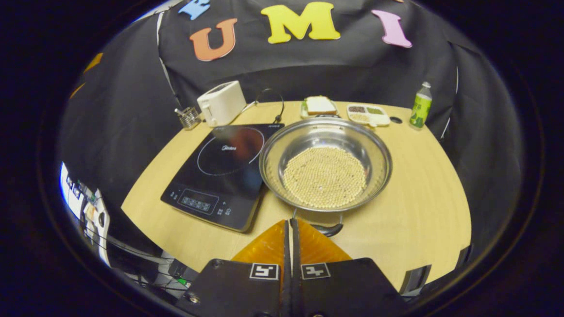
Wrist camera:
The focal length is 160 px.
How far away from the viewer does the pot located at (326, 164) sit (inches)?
Around 14.6 inches.
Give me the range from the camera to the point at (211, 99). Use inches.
Its depth is about 20.5 inches.
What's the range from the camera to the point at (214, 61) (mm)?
Roughly 662 millimetres from the viewpoint.
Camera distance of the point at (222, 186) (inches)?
12.3 inches from the camera.
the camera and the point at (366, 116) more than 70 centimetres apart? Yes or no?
no
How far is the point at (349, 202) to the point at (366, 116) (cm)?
About 41.2 centimetres.
